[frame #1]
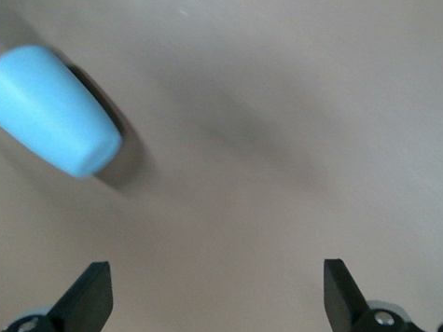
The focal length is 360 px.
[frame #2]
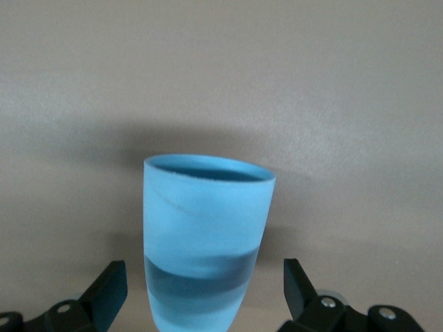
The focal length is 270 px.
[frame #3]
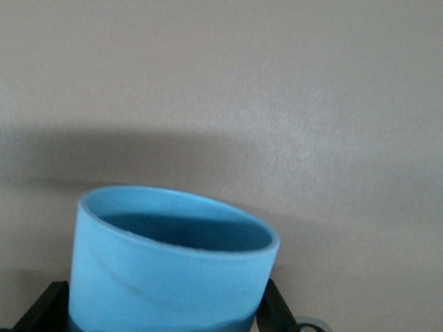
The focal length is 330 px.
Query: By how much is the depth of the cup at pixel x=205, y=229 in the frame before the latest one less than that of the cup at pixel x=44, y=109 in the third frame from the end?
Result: 150 millimeters
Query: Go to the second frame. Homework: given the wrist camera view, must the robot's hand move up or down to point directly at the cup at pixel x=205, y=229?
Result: Up
